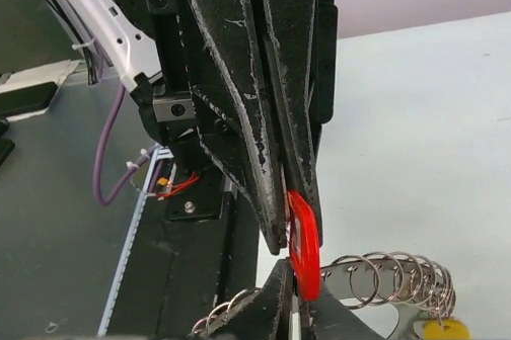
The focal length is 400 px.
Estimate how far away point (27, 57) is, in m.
0.825
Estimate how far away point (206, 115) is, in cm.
16.4
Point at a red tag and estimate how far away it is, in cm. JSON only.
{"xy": [307, 255], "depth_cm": 9.9}
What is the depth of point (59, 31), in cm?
77.5
